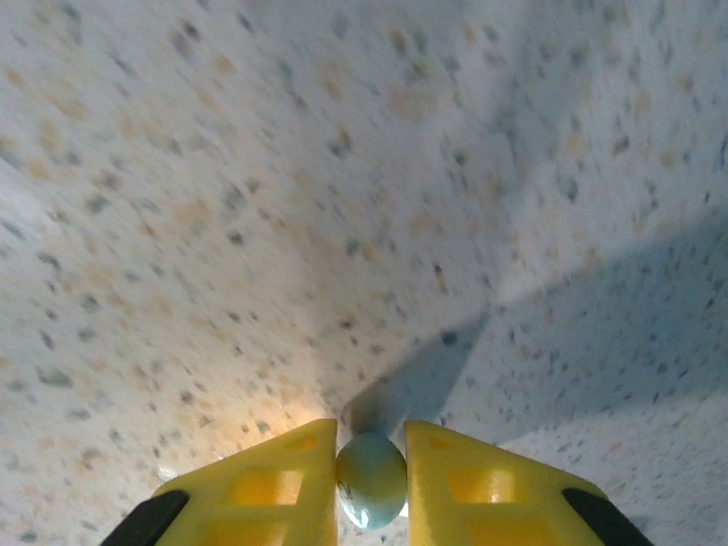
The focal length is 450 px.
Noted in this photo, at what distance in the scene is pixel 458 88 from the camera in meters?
0.067

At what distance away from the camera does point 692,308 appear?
111 millimetres

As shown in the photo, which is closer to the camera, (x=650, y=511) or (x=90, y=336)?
(x=90, y=336)

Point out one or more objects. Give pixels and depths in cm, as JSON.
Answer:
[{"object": "speckled table", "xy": [341, 171], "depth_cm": 6.8}]

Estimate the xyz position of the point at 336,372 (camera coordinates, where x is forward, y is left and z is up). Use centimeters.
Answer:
(8.8, 0.6, -1.9)

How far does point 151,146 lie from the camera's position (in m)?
0.059

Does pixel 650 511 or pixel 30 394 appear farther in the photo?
pixel 650 511

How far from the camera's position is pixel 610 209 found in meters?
0.088

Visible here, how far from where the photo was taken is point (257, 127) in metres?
0.062

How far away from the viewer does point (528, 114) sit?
7.3 cm

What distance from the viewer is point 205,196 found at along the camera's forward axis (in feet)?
0.212

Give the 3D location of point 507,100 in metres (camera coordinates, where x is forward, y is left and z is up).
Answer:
(0.071, -0.023, 0.028)

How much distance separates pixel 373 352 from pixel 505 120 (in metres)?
0.048

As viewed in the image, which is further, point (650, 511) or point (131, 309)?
point (650, 511)

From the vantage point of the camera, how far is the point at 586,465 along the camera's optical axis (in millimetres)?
134

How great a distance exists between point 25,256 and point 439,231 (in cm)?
6.3

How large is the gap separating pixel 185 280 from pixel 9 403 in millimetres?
35

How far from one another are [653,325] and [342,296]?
0.082 metres
